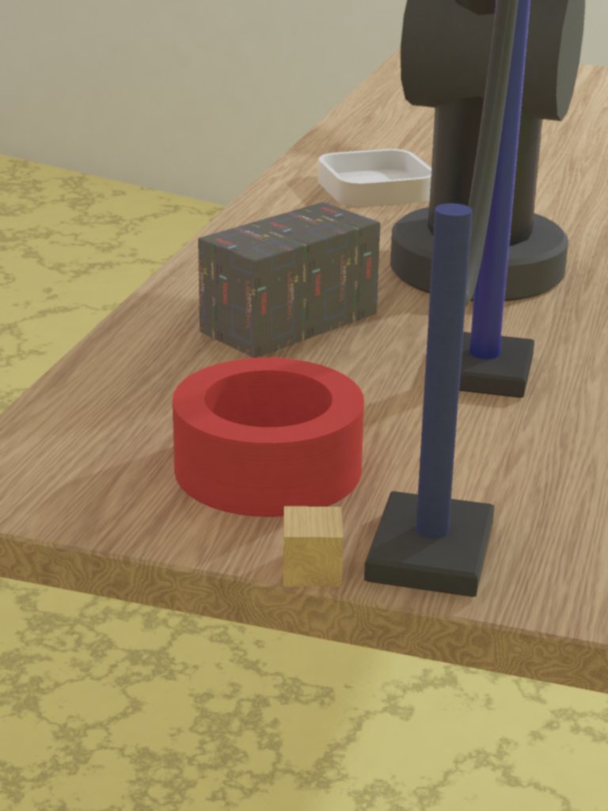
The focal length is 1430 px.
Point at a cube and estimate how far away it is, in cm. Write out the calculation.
Position in the image: (313, 546)
Endpoints: (312, 586), (313, 507)
Size in pixels = sqrt((313 - 312)**2 + (586 - 507)**2) = 79 px
Real size ~ 4.2 cm
Depth = focal length * real size / size in pixels = 1430 * 4.2 / 79 = 76.0 cm
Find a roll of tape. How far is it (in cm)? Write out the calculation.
Position in the image: (267, 455)
Endpoints: (173, 437), (362, 437)
Size in pixels = 362 - 173 = 189 px
Real size ~ 11.0 cm
Depth = focal length * real size / size in pixels = 1430 * 11.0 / 189 = 83.2 cm
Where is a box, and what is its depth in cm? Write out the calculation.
Position in the image: (287, 277)
Endpoints: (199, 305), (378, 253)
Size in pixels = sqrt((378 - 199)**2 + (305 - 253)**2) = 186 px
Real size ~ 13.9 cm
Depth = focal length * real size / size in pixels = 1430 * 13.9 / 186 = 106.9 cm
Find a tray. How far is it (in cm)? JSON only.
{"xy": [374, 172], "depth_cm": 139.0}
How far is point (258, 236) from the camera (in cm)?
101.8
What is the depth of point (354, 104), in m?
1.628
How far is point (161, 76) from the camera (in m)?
4.046
